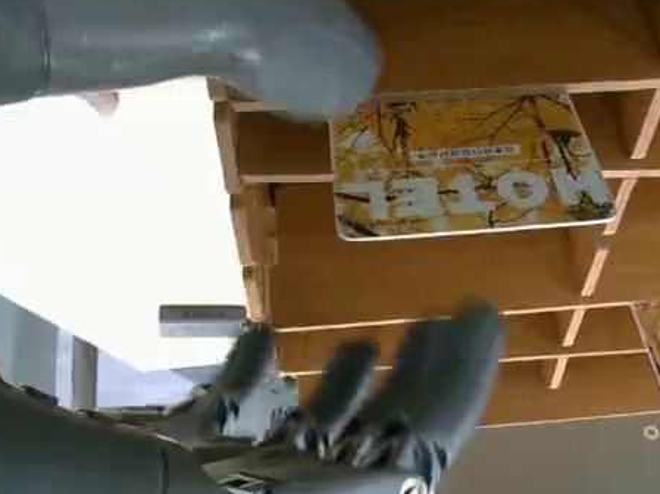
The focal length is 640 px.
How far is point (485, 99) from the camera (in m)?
0.142
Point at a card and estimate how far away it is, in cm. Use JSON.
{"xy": [469, 165], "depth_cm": 13.1}
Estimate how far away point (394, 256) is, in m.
0.213
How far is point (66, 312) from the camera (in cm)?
48.3
